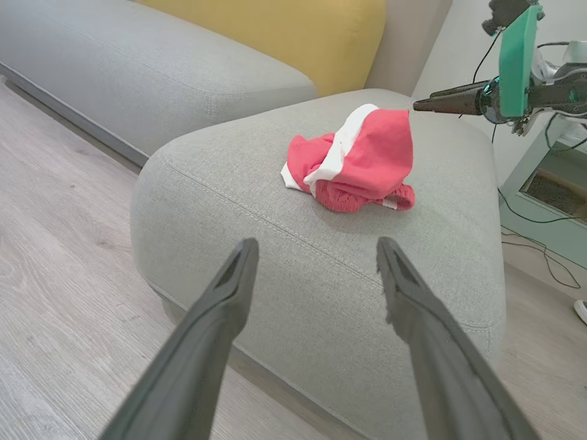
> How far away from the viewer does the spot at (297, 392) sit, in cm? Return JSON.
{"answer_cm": 44.8}
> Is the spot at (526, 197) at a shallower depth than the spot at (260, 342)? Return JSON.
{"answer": false}
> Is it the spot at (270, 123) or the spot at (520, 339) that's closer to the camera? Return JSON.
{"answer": "spot at (270, 123)"}
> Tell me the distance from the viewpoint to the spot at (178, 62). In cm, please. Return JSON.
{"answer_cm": 75.8}
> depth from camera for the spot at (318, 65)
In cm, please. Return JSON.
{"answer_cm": 106.1}
